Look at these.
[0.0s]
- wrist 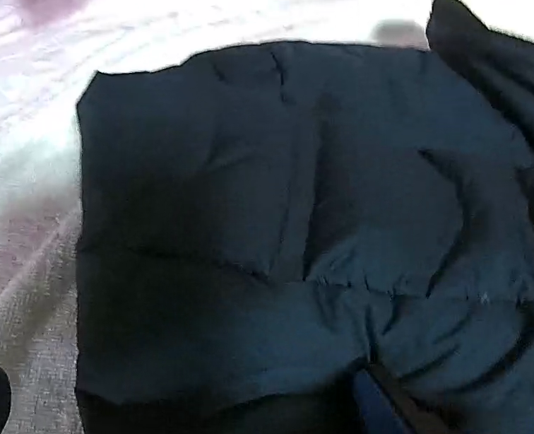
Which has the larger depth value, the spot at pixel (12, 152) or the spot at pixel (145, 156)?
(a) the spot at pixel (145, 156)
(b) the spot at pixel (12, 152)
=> b
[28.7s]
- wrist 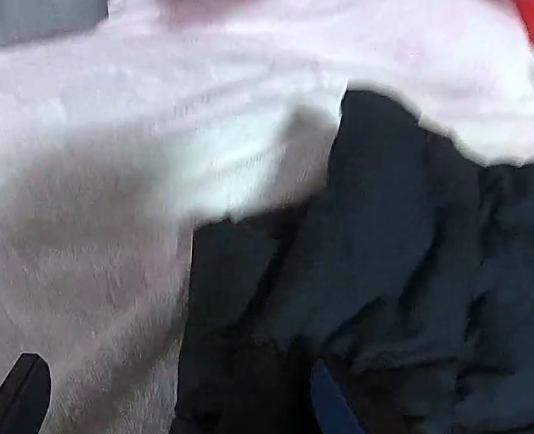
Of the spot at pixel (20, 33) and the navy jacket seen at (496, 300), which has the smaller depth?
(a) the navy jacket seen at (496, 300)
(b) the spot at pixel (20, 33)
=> a
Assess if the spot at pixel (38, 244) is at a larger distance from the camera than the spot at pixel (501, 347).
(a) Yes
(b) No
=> a
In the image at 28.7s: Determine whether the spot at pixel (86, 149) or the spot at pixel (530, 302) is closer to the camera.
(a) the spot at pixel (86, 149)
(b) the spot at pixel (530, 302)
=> b
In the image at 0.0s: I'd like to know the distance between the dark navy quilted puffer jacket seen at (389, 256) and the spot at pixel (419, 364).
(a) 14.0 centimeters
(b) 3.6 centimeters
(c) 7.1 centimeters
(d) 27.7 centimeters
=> b
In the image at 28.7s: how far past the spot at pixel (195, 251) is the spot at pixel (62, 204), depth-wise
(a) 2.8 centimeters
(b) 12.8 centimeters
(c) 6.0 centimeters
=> a
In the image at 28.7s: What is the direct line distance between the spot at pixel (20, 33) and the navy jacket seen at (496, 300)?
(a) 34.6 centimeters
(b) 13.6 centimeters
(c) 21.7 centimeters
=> a
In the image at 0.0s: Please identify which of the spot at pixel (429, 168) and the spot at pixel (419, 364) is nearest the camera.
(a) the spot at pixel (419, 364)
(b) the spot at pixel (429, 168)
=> a
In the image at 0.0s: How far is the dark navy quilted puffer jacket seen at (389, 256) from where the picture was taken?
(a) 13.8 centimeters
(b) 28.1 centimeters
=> a
